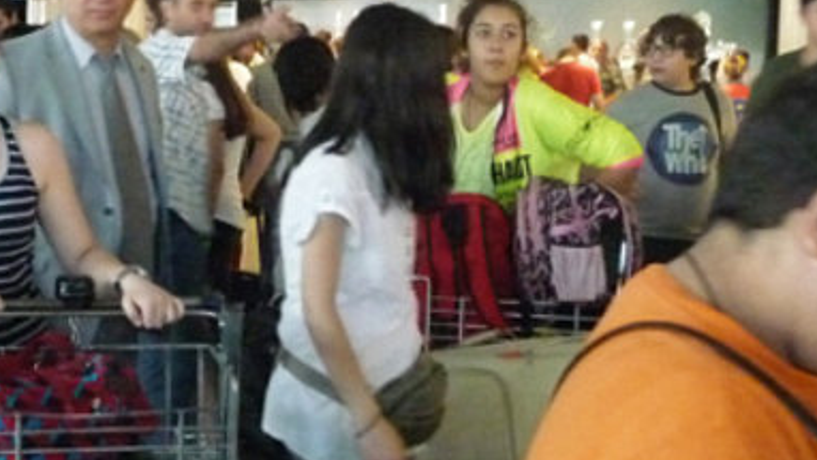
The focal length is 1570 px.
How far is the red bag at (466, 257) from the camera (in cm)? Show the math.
Opposite edges: (459, 193), (459, 339)
Actual span ≈ 39.0 cm
Span in pixels = 339 - 193 = 146 px
Distance = focal length × actual span / span in pixels = 1570 × 39.0 / 146 = 419.4 cm
